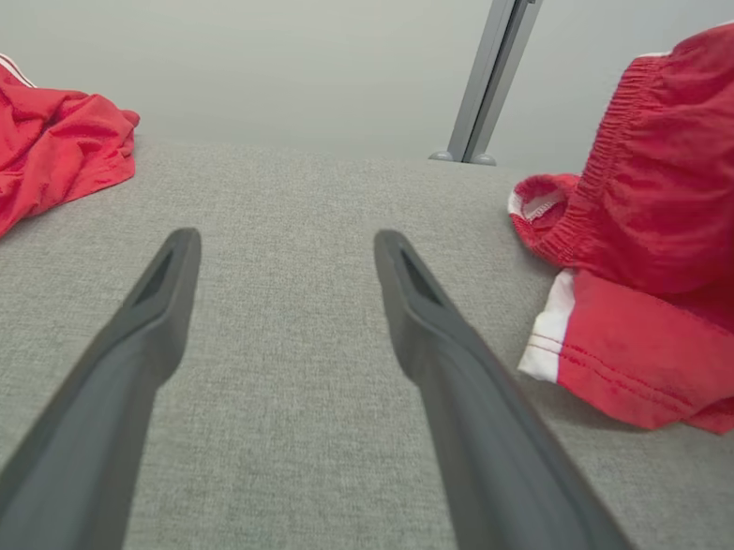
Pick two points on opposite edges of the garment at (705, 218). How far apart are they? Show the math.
Physical size ≈ 18.5 cm
Opposite edges: (705, 31), (705, 428)
Size in the image = 428 - 31 = 397 px
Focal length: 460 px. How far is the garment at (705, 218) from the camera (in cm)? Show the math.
Distance from the camera = focal length · physical size / size in the image = 460 · 18.5 / 397 = 21.4 cm
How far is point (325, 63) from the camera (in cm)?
65.8
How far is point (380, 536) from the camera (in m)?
0.163
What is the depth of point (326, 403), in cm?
20.2
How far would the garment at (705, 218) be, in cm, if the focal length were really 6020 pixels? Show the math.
Distance from the camera = focal length · physical size / size in the image = 6020 · 18.5 / 397 = 280.5 cm
